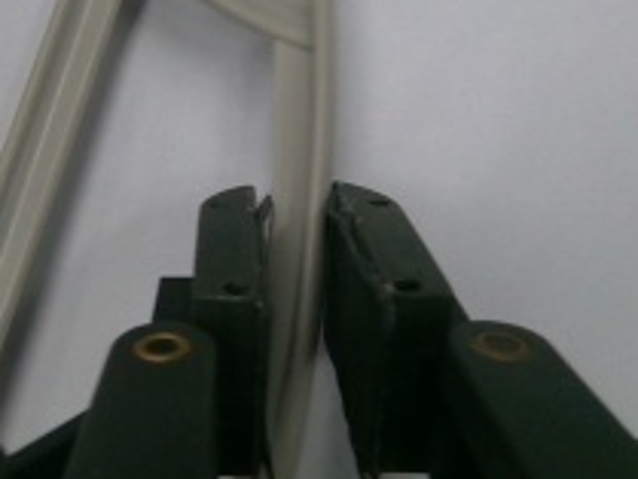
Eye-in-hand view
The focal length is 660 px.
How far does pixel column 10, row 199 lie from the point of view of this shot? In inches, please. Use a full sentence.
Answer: The z-distance from the camera to pixel column 10, row 199 is 4.2 inches.
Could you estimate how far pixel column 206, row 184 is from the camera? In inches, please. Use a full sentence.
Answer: Pixel column 206, row 184 has a depth from the camera of 4.5 inches.
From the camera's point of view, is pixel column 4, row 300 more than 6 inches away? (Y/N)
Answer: N.
